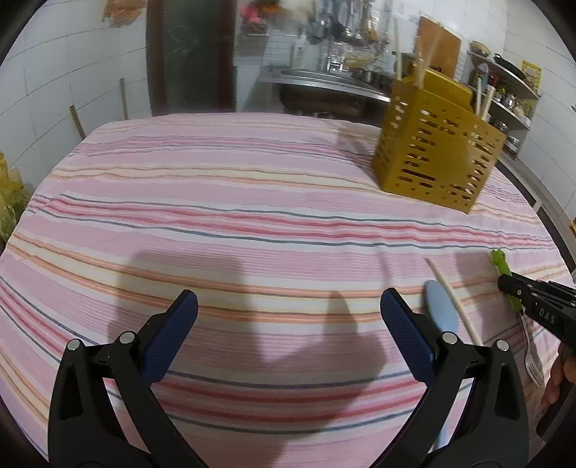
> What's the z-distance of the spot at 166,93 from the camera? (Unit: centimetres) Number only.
118.7
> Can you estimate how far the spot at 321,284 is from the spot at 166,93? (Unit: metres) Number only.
1.692
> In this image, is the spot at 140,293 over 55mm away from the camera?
yep
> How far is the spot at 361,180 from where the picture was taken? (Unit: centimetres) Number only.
24.5
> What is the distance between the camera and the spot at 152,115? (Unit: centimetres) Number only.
128.0
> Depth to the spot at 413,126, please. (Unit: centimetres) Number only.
18.3
